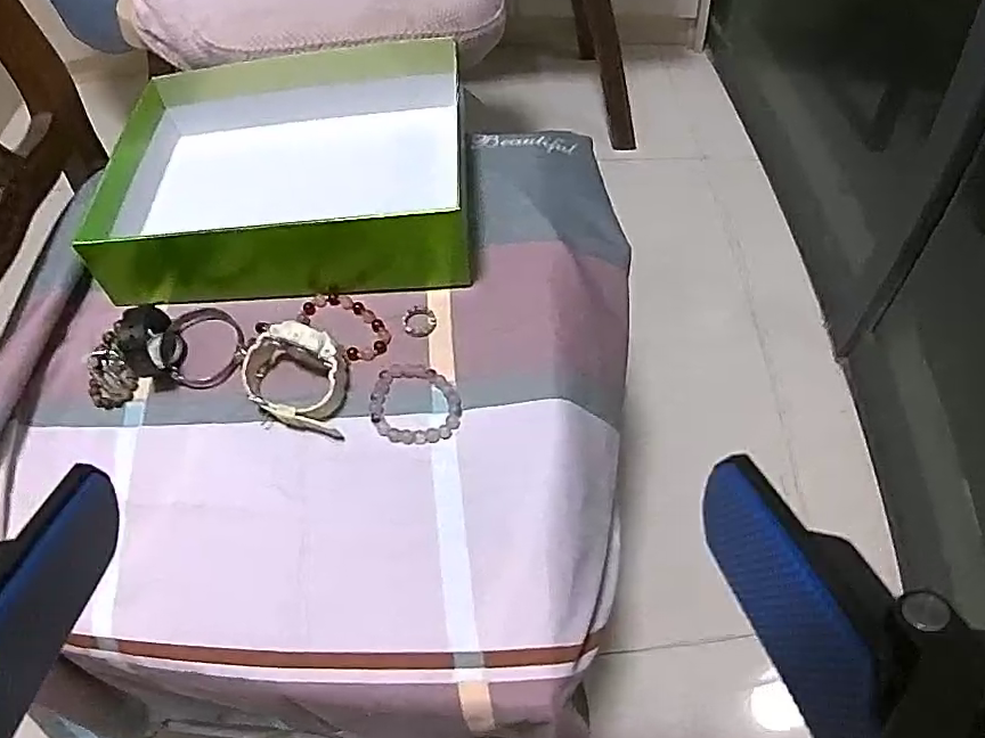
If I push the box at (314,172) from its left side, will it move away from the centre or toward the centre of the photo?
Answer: toward the centre
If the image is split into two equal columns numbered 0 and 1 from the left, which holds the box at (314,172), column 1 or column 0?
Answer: column 0
